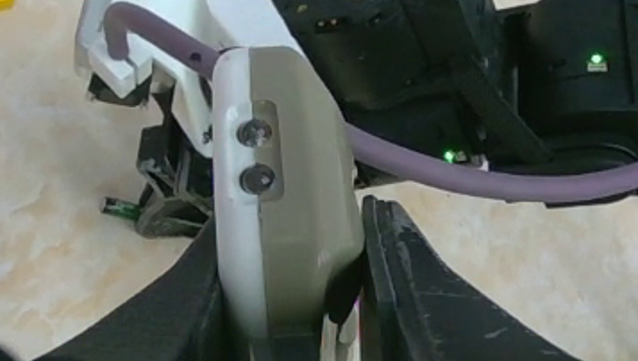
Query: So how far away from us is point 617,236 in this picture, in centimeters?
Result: approximately 67.5 centimeters
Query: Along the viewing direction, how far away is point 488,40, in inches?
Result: approximately 11.6 inches
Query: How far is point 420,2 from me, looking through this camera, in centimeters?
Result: approximately 26.0 centimeters
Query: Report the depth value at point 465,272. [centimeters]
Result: approximately 56.9 centimeters
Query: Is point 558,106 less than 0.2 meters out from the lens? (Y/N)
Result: N
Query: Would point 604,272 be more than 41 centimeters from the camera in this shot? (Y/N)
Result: Y
